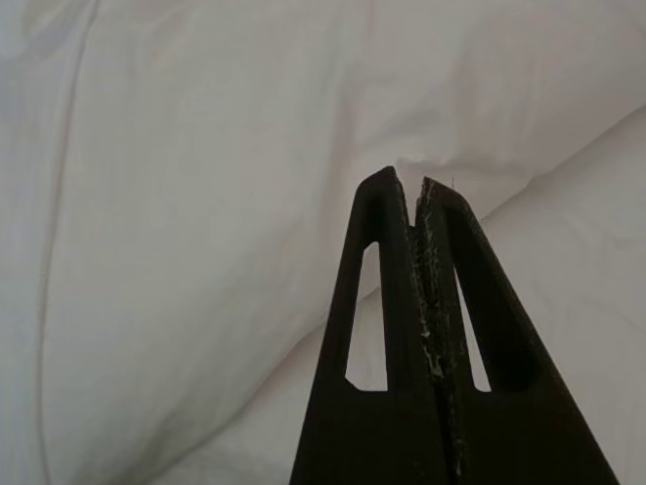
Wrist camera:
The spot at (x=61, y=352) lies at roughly 16.3 inches from the camera.
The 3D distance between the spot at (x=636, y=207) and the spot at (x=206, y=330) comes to 14.2 inches.
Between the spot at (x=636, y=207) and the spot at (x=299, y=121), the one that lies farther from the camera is the spot at (x=636, y=207).
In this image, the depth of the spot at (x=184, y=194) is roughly 16.6 inches.
